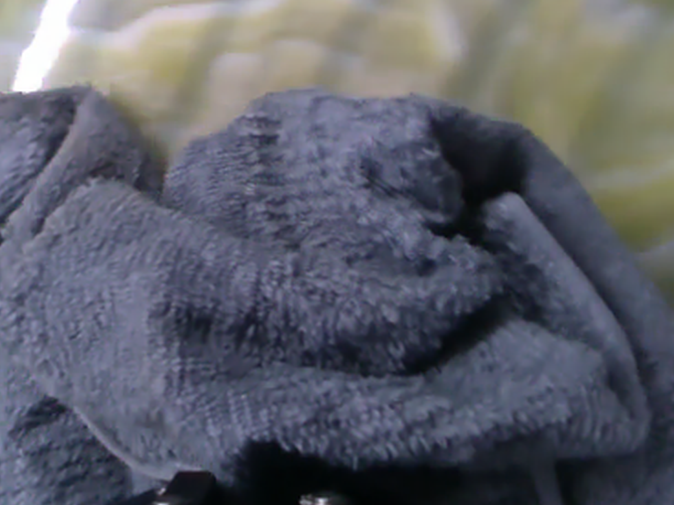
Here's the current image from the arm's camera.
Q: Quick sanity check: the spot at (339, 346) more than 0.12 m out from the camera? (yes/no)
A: yes
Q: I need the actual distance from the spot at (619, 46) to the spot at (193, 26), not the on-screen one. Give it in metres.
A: 0.133
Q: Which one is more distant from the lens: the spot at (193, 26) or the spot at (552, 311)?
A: spot at (193, 26)
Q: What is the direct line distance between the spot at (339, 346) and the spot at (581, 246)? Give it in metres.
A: 0.082
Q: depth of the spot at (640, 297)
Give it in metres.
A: 0.217
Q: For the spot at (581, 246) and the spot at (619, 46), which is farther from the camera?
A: spot at (619, 46)
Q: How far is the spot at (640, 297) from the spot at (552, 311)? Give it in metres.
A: 0.030
